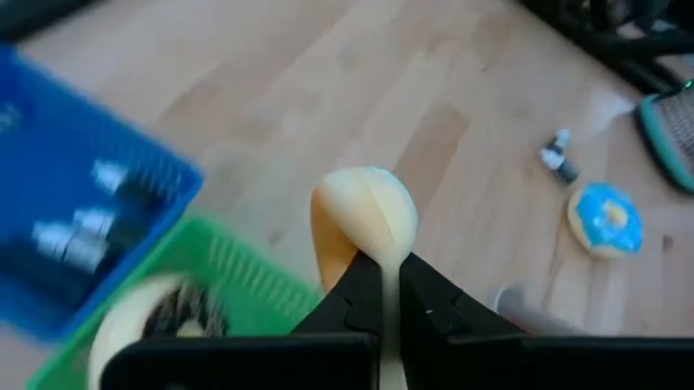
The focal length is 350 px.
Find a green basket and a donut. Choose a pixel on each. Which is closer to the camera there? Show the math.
Green basket: at (268, 301), depth: about 24.2 cm
Donut: at (605, 223), depth: about 35.8 cm
Comparison: 24.2 < 35.8
Closer: green basket
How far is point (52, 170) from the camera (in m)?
0.241
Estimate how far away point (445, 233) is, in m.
0.327
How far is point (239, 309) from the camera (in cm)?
24.3
